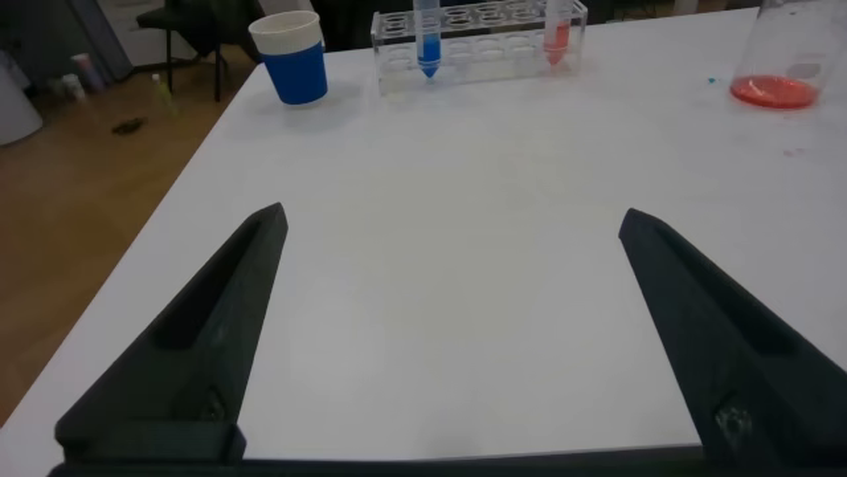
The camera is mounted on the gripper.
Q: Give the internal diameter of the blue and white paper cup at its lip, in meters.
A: 0.063 meters.
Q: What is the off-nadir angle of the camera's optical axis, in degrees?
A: 46°.
